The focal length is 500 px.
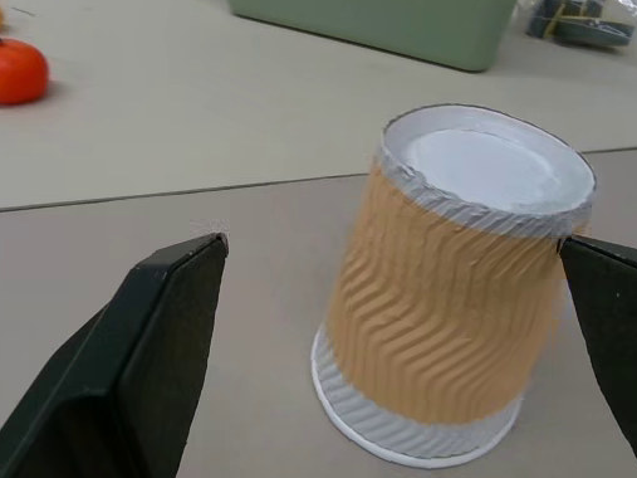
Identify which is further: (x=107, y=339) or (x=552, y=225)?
(x=552, y=225)

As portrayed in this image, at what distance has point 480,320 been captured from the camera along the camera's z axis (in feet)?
0.368

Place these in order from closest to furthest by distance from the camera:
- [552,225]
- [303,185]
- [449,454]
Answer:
[552,225]
[449,454]
[303,185]

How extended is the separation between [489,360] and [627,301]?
0.048 m

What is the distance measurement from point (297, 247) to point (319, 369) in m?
0.065

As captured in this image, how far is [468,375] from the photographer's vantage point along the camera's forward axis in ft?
0.398

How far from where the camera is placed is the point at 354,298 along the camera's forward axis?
0.128 metres

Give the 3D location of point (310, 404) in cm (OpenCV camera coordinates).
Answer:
(-0.2, 5.0, 15.3)

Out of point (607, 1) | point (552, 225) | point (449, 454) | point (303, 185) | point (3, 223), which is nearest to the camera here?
point (552, 225)

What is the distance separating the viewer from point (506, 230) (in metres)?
0.098

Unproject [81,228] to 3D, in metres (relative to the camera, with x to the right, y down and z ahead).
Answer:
(-0.096, -0.004, 0.208)

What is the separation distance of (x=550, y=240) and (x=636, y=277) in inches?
1.11

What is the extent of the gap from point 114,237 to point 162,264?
139mm

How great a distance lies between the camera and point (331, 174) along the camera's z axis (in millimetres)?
255

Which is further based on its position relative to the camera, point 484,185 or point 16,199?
point 16,199

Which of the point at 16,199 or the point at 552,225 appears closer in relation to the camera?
the point at 552,225

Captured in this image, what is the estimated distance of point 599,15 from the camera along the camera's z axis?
0.465 meters

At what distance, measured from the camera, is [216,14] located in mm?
450

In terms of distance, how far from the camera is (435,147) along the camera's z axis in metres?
0.118

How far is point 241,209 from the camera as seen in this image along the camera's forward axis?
0.227 m

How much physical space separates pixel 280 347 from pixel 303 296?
0.080ft

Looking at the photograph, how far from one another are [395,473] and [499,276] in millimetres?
68

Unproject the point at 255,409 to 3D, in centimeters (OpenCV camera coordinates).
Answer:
(-1.8, 5.0, 15.0)
